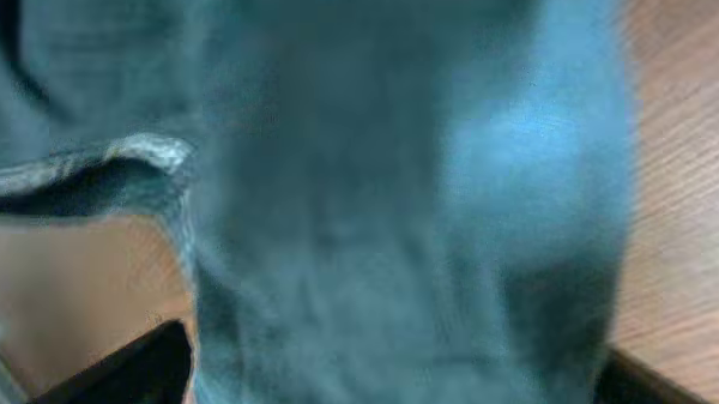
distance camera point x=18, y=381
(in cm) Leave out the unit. 32.5
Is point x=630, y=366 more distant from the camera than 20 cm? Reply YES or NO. NO
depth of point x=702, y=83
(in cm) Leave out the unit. 7.5
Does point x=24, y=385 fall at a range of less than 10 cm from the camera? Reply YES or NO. NO
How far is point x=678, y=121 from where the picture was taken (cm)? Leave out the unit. 7.8
